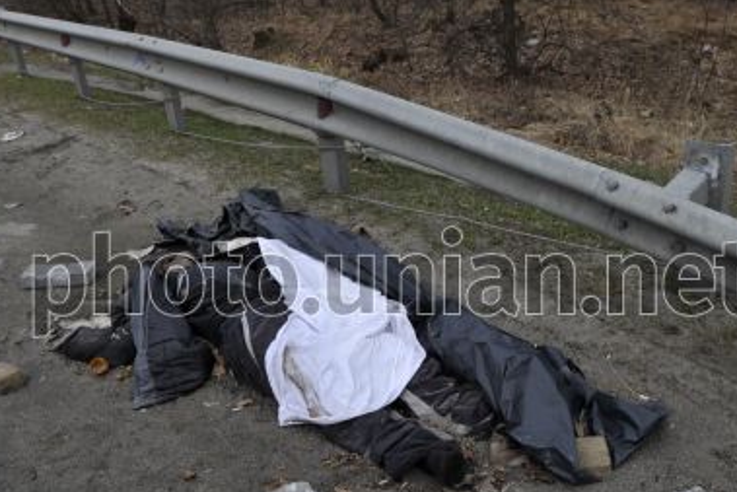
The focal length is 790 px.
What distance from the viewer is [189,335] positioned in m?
3.29

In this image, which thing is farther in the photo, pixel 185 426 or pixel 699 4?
pixel 699 4

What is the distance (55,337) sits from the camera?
3.54m

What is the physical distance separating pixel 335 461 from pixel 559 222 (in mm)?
2336

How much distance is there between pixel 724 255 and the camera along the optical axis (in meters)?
2.84

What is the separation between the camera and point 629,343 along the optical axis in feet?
10.6

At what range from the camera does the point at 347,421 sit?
8.99ft

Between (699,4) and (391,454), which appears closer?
(391,454)

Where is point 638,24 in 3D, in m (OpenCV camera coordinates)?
(5.49, -4.47, 16.10)

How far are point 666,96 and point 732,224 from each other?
9813mm

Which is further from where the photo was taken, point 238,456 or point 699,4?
point 699,4

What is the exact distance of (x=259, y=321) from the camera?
3.12 m

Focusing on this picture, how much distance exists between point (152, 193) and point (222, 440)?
9.13ft

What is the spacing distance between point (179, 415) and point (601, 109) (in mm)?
8538

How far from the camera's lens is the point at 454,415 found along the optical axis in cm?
275

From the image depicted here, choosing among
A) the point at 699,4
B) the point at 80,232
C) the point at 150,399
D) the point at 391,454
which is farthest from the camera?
the point at 699,4

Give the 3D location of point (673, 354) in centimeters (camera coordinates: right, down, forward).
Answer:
(122, 44, 311)

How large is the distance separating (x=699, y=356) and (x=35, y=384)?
105 inches

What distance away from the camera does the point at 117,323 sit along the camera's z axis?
3457 mm

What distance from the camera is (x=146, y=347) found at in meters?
3.21

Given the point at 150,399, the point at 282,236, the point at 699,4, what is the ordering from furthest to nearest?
1. the point at 699,4
2. the point at 282,236
3. the point at 150,399

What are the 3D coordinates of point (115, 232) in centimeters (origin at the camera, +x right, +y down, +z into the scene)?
(-147, -7, 467)

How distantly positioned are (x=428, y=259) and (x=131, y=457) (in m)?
1.87
